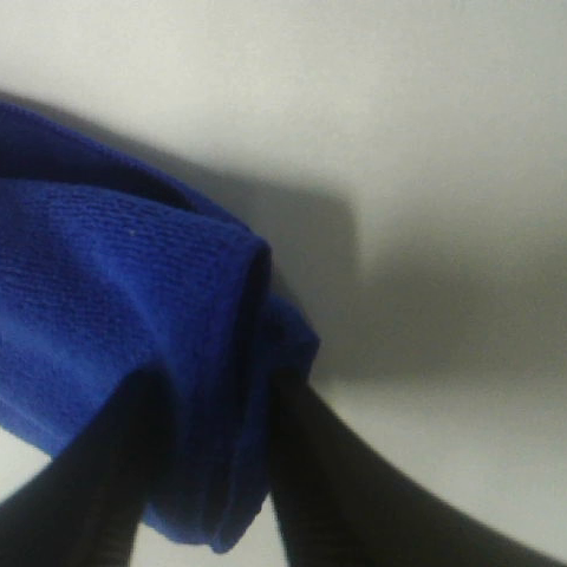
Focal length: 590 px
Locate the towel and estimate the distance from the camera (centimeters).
(4, 260), 11.5 centimeters

